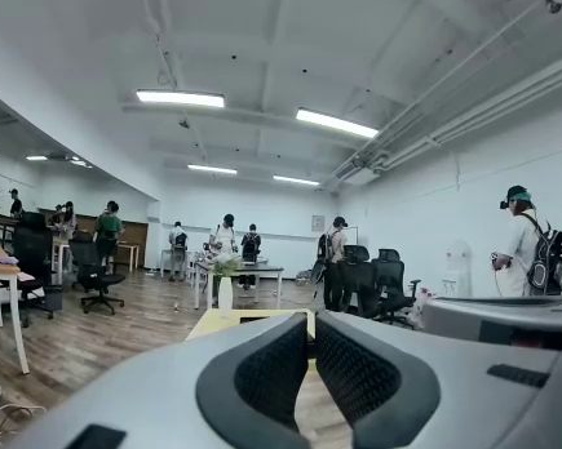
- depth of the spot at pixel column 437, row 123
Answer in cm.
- 228.7 cm
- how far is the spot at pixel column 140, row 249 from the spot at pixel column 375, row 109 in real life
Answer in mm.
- 6739 mm
